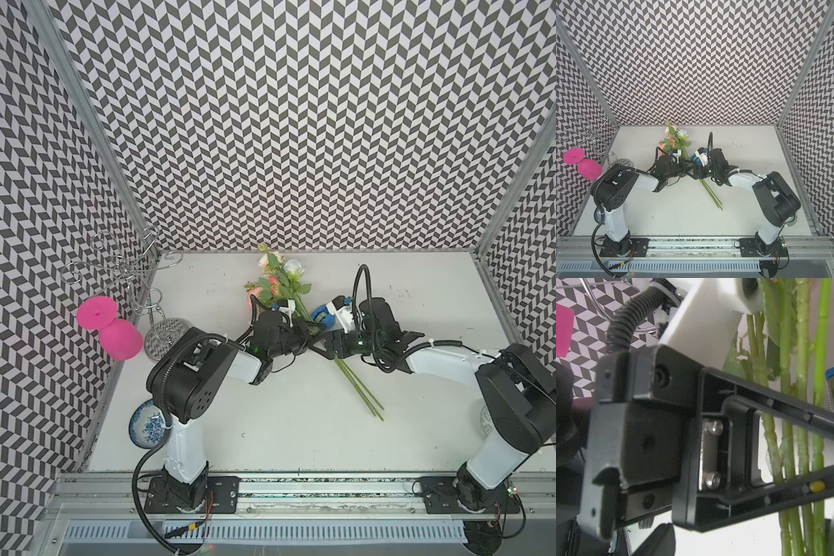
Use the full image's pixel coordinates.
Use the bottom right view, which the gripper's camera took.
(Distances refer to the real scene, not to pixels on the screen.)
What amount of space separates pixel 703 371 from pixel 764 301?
4.1cm

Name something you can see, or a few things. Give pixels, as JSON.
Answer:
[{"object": "bouquets", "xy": [802, 351]}]

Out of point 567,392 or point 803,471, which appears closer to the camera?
point 803,471

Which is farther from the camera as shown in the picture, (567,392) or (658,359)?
(567,392)

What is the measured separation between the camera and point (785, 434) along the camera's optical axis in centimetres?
8.8

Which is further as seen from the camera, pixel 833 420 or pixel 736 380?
pixel 736 380

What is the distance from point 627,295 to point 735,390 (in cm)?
52.7

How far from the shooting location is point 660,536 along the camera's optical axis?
8.3 cm

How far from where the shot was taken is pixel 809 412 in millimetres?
76

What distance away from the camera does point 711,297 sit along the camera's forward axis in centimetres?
10.0

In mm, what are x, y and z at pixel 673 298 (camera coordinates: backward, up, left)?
(-118, 63, 12)

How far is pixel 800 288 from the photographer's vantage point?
8.2cm

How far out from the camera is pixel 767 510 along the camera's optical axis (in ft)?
0.266

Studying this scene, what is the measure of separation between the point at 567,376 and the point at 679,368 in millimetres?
64

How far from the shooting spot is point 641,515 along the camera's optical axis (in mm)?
98

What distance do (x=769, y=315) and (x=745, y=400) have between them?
0.129ft

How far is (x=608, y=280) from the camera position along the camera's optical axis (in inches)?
19.32

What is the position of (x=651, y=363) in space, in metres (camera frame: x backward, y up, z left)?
(-0.086, 0.020, 0.017)
